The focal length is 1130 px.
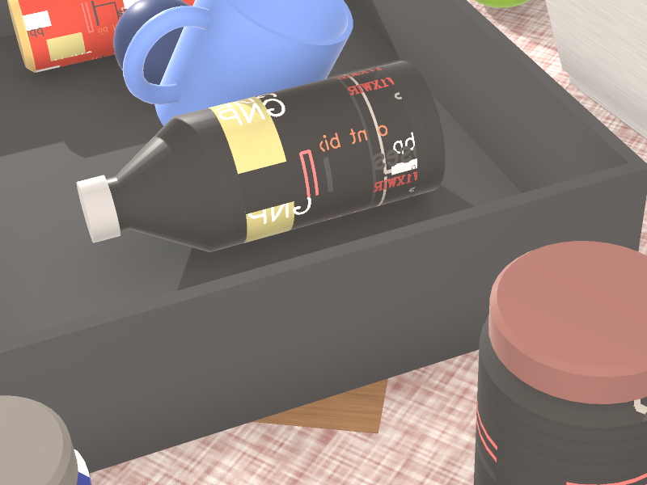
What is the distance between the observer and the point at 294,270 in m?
0.434

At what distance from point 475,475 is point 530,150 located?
220mm

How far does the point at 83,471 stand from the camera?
355 millimetres

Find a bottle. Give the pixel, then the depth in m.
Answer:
[276,162], 0.524 m

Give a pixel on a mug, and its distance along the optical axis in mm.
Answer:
(237, 51), 550 mm

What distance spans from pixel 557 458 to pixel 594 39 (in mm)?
331

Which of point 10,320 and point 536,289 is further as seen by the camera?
point 10,320

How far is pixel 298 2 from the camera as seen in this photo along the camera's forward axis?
23.98 inches

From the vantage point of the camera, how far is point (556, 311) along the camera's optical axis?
0.335 meters

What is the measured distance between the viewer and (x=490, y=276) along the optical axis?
47.6 cm

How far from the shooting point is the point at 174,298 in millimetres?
424

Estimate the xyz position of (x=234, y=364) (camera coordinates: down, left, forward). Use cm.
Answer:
(4.9, 3.5, 45.2)

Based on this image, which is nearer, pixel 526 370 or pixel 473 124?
pixel 526 370

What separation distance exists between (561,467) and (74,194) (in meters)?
0.349

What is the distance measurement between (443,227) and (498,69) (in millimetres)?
152

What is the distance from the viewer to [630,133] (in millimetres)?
628

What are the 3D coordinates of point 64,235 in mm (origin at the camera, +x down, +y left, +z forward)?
(-4, 133, 578)

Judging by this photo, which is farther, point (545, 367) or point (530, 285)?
point (530, 285)

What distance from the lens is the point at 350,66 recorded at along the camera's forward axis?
27.42 inches
